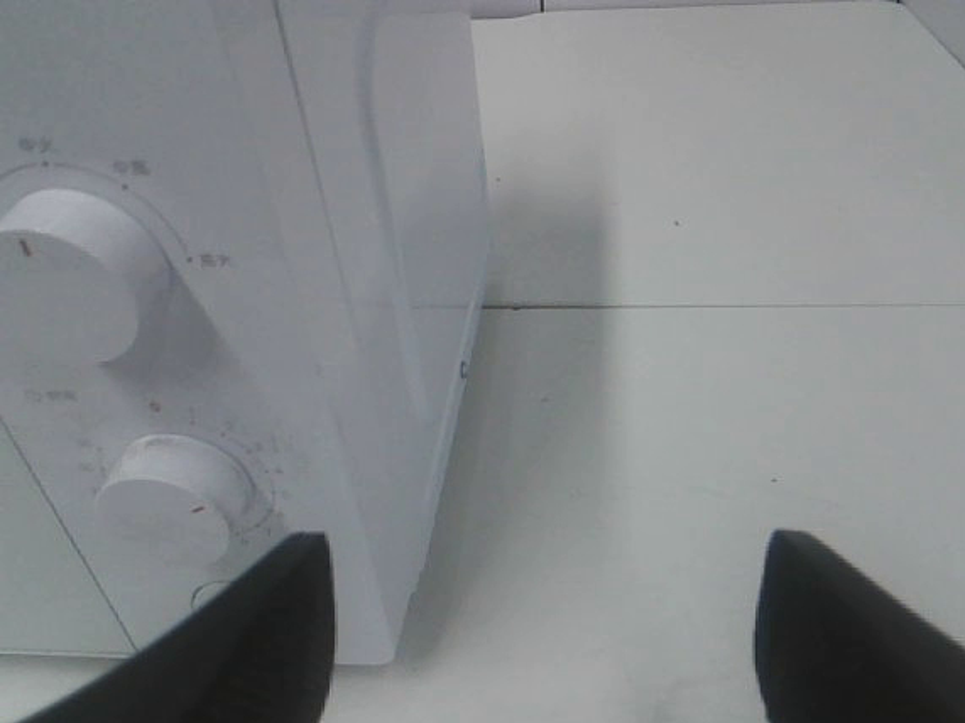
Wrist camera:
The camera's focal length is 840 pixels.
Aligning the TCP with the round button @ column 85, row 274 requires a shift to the left.
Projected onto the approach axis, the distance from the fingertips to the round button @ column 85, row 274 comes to 7.7 cm.
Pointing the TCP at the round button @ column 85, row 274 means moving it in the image up.
